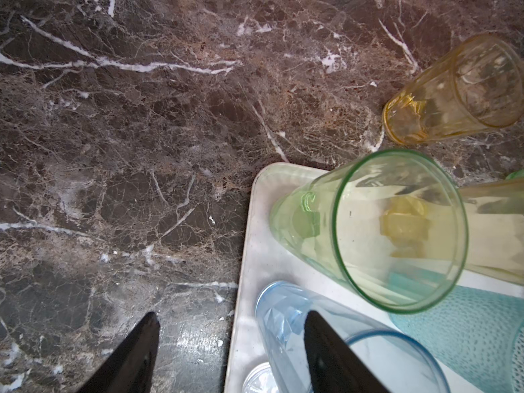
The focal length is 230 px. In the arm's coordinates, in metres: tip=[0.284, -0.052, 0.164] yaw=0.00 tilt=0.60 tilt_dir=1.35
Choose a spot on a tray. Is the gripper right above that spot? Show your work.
Tray: pixel (270, 264)
Spot straight below the gripper: (206, 262)
Offset right in the image ≈ 0.071 m
Offset up in the image ≈ -0.004 m
Image right, in the arm's axes = (cos(yaw), sin(yaw)) = (cos(0.00), sin(0.00)) = (1.000, 0.000)
Image up, in the arm's axes = (-sin(yaw), cos(yaw)) = (0.000, 1.000)
Move = offset right × image right + offset up × image up = 0.071 × (1.000, 0.000) + (-0.004) × (0.000, 1.000) = (0.071, -0.004) m
Target = tip + move = (0.284, -0.052) + (0.071, -0.004) = (0.355, -0.056) m
Distance to move = √(0.071² + (-0.004)²) = 0.071 m
Lined up (within 0.02 m)? 0.071 ≥ 0.02, so no
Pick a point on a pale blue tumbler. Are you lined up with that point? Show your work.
Pale blue tumbler: pixel (489, 334)
Spot straight below the gripper: (206, 262)
Offset right in the image ≈ 0.205 m
Offset up in the image ≈ -0.039 m
Image right, in the arm's axes = (cos(yaw), sin(yaw)) = (cos(0.00), sin(0.00)) = (1.000, 0.000)
Image up, in the arm's axes = (-sin(yaw), cos(yaw)) = (0.000, 1.000)
Move = offset right × image right + offset up × image up = 0.205 × (1.000, 0.000) + (-0.039) × (0.000, 1.000) = (0.205, -0.039) m
Target = tip + move = (0.284, -0.052) + (0.205, -0.039) = (0.489, -0.091) m
Distance to move = √(0.205² + (-0.039)²) = 0.209 m
Lined up (within 0.02 m)? 0.209 ≥ 0.02, so no
